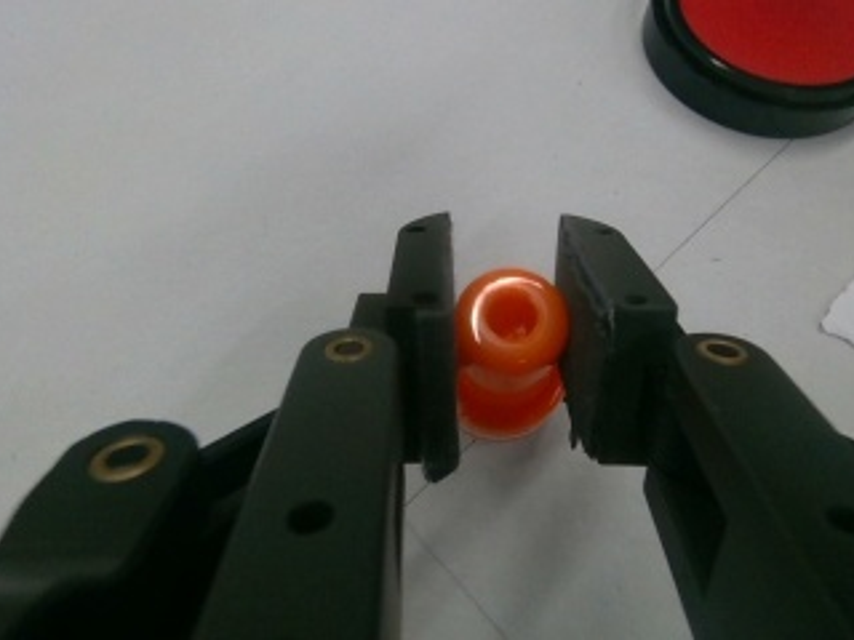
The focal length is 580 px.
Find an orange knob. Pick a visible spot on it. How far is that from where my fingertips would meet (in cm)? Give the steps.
Where the fingertips would meet: at (490, 295), depth ≈ 10.8 cm
Orange knob: at (508, 308), depth ≈ 10.3 cm
Ahead = object depth - fingertip depth = 10.3 - 10.8 = -0.5 cm
Right of the fingertips ≈ 0.3 cm
Down from the fingertips ≈ 0.2 cm
Straight-line distance = √(ahead² + right² + down²) = √((-0.5)² + 0.3² + 0.2²) = 0.6 cm
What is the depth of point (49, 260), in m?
0.137
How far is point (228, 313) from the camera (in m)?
0.132
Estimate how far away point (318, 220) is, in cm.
14.2
